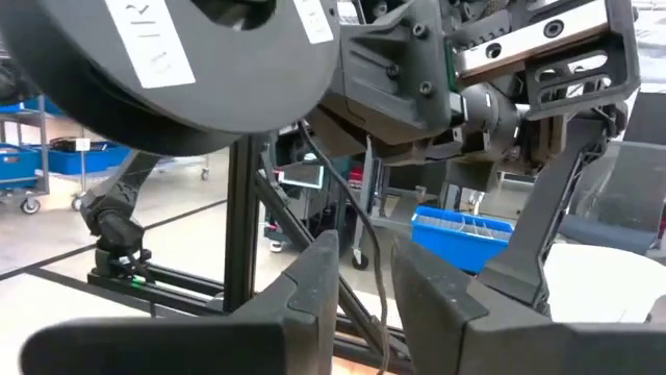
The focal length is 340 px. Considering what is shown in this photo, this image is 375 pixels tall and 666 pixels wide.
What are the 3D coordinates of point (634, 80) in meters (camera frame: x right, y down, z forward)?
(0.094, -0.034, 0.104)

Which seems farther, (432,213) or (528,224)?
(432,213)

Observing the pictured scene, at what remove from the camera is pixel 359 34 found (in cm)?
12.9

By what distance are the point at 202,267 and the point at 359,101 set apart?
7.561 ft

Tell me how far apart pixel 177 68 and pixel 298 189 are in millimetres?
2394

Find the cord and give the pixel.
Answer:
(377, 250)

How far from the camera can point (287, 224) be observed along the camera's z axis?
44.1cm

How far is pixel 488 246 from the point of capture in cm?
169.9

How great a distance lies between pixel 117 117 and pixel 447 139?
15.6 cm

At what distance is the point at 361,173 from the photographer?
2.502 m

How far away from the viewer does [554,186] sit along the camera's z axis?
16.05 inches

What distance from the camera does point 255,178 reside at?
44.2cm

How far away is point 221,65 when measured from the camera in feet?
0.206

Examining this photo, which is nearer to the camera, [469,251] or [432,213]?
[469,251]

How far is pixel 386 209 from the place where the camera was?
2.711 metres

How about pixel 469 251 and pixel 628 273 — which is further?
pixel 469 251

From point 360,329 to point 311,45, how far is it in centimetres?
42.4

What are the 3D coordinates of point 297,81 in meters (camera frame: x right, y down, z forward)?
(-0.009, -0.025, 0.077)
